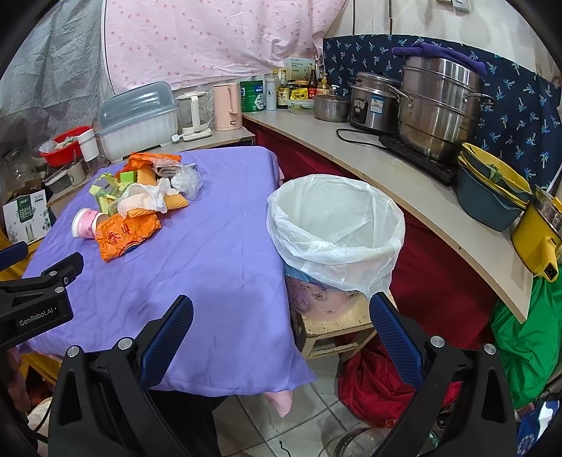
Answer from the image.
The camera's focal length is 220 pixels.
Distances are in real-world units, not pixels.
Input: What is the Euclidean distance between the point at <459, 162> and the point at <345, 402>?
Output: About 88.0 centimetres
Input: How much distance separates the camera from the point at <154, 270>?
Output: About 30.1 centimetres
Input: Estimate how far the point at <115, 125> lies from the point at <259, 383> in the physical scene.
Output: About 100.5 centimetres
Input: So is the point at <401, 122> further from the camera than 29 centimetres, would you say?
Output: Yes
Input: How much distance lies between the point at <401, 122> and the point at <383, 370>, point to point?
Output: About 84.3 centimetres
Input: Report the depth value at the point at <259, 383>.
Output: About 20.3 centimetres
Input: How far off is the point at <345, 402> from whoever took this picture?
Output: About 63.5 centimetres
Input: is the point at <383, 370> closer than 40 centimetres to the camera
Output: No
